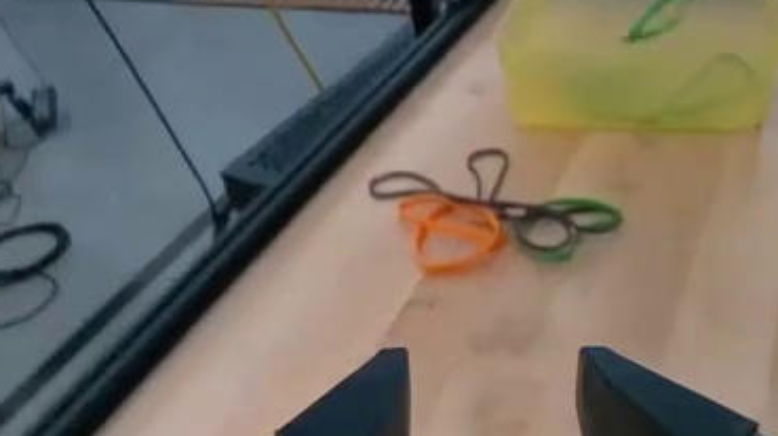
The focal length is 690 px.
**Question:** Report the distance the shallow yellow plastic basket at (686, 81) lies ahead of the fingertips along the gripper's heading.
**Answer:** 36.2 centimeters

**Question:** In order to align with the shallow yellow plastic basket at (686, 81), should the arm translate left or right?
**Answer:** Right

